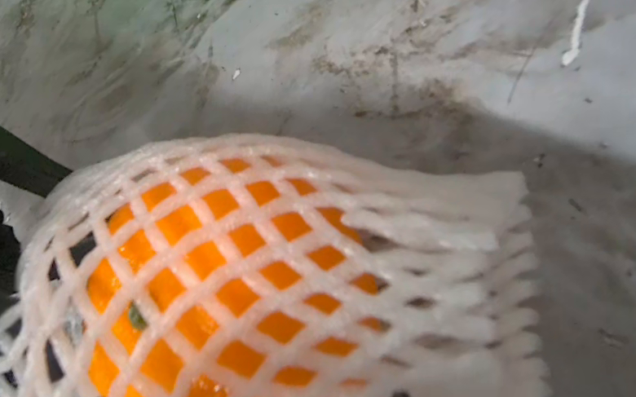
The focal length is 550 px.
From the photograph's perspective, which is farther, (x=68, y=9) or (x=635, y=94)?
(x=68, y=9)

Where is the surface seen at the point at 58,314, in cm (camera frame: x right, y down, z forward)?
(-5.6, 2.3, 11.5)

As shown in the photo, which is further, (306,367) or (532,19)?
(532,19)

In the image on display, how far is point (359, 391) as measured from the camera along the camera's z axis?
0.371 ft

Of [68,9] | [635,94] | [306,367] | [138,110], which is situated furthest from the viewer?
[68,9]

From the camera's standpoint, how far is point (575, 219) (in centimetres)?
13.6

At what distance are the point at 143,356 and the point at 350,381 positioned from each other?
1.57 inches

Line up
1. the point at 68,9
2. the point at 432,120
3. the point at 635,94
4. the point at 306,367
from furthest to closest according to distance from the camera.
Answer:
the point at 68,9 → the point at 432,120 → the point at 635,94 → the point at 306,367

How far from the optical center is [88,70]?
251 millimetres

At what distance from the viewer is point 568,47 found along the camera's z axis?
0.141m

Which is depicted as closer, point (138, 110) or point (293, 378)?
point (293, 378)

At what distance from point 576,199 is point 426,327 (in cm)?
4.9

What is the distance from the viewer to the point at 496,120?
148 millimetres

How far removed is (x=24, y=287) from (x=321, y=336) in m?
0.069

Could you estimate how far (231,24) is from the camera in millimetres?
204

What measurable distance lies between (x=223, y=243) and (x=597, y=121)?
9.0 centimetres

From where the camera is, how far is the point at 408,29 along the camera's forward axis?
0.539 feet

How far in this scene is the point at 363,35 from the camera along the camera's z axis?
0.173 metres

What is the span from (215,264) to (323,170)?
31 millimetres

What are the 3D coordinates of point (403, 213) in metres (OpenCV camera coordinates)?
(0.017, 0.002, 0.123)

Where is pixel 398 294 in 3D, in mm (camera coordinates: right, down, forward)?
(15, 17, 116)

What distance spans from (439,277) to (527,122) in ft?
0.164

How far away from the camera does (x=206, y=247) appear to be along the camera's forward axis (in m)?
0.113
